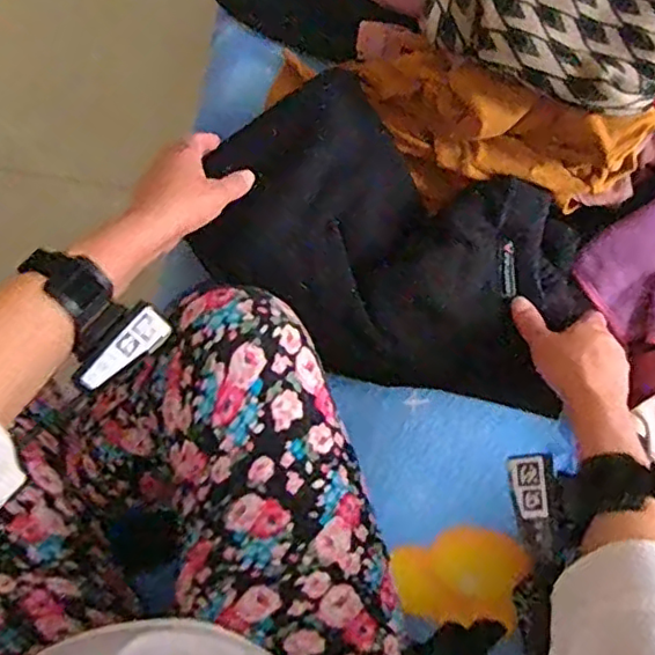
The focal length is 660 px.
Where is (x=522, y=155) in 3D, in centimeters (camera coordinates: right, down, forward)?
(17.7, -15.4, 57.0)

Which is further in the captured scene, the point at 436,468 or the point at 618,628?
the point at 436,468

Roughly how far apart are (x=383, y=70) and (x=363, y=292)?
216 millimetres

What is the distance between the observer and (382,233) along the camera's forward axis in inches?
24.55

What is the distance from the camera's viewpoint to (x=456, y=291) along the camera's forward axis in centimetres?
60.0

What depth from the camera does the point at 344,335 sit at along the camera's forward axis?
62.2cm

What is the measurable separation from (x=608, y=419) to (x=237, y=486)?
25.3 centimetres

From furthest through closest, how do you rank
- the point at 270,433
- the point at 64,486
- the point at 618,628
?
the point at 64,486 > the point at 270,433 > the point at 618,628

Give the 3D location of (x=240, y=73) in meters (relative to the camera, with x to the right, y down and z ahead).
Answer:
(-0.092, -0.266, 0.665)

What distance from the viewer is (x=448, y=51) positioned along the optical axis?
55.8 centimetres

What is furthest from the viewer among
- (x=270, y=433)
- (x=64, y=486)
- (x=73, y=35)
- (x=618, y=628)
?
(x=73, y=35)

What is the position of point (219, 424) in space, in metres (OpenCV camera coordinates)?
(-0.072, 0.063, 0.476)

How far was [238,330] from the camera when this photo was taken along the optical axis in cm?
47.5

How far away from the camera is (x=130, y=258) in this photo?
481 mm

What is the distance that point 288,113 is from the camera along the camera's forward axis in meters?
0.624

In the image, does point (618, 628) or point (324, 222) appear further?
point (324, 222)

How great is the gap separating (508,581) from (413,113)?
1.385 ft

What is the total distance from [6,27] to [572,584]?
4.831 ft

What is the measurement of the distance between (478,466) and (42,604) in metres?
0.358

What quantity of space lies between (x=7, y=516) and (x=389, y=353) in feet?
1.083

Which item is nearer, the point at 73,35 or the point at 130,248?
the point at 130,248

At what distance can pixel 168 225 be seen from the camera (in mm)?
497

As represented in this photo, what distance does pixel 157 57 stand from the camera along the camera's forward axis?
4.849ft
